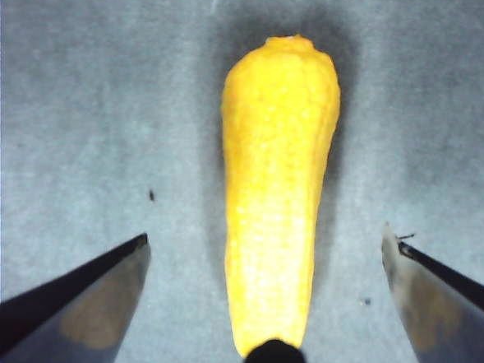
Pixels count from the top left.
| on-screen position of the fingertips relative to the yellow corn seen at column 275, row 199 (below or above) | below |
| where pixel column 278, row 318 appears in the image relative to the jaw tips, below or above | below |
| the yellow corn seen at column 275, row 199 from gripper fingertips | 3 cm |
